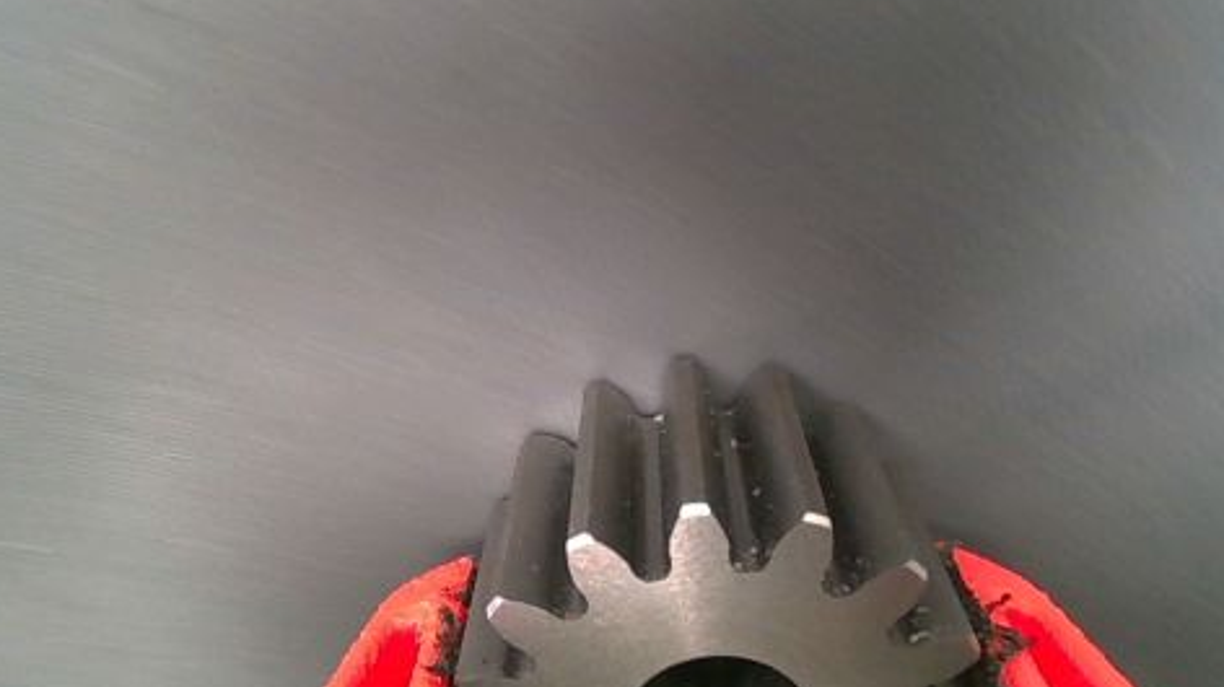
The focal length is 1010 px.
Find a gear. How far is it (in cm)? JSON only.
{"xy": [719, 636], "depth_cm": 7.4}
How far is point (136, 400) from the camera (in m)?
0.094
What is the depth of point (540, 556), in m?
0.079
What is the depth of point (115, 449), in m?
0.096
